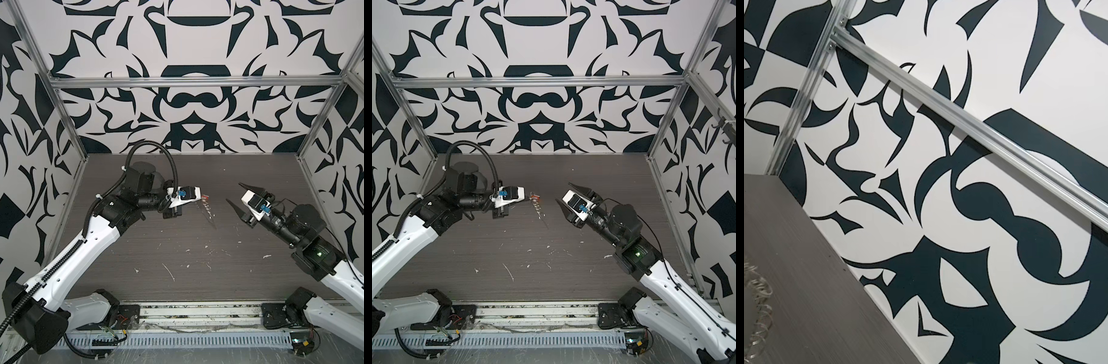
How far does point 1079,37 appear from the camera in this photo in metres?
0.57

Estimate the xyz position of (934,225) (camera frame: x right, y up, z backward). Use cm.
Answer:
(1.0, -8.7, -68.4)

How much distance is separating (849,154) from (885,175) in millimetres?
124

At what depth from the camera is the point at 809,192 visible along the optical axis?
2.798 feet

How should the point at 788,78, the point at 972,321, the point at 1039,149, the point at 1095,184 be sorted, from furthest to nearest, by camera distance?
the point at 788,78 > the point at 972,321 > the point at 1039,149 > the point at 1095,184

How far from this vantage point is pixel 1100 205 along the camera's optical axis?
525 millimetres

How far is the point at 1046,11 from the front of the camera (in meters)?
0.60

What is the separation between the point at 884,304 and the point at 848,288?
99mm

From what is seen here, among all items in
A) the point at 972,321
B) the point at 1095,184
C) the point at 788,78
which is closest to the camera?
the point at 1095,184

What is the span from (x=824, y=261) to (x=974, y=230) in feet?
1.09

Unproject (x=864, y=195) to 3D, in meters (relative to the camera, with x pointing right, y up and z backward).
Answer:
(-0.155, -0.032, -0.769)

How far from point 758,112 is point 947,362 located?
715 mm

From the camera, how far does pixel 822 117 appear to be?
847 millimetres

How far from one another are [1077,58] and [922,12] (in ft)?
1.06

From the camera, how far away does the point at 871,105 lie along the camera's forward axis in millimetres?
772

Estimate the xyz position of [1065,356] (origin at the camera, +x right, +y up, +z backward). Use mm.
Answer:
(222, -270, -566)

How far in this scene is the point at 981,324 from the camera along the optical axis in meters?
0.63

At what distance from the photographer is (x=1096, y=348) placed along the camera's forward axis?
0.55 meters

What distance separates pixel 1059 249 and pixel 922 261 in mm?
260

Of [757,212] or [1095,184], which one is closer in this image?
[1095,184]

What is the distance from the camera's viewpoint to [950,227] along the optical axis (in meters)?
0.67

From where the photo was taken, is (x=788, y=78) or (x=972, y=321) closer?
(x=972, y=321)

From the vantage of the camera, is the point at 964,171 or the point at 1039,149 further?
the point at 964,171
